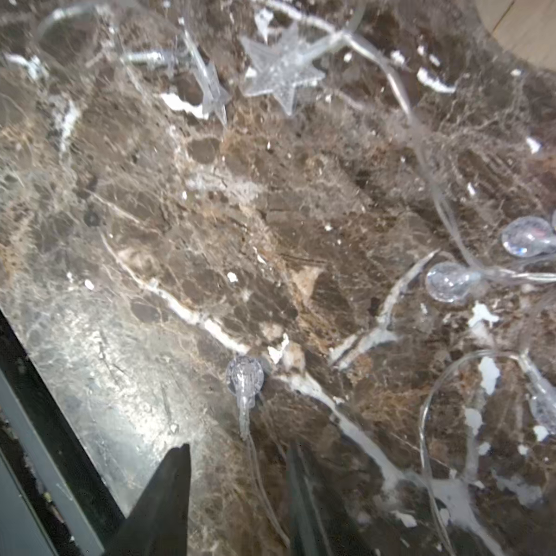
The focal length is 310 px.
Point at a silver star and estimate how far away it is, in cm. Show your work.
Position in the image: (282, 68)
Endpoints: (242, 89), (304, 54)
Apparent span = √((304 − 242)² + (89 − 54)²) = 71 px
Actual span ≈ 4.0 cm
Depth = focal length × actual span ÷ apparent span = 310 × 4.0 ÷ 71 = 17.5 cm
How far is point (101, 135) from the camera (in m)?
0.172
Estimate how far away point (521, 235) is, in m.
0.148
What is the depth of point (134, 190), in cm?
16.4
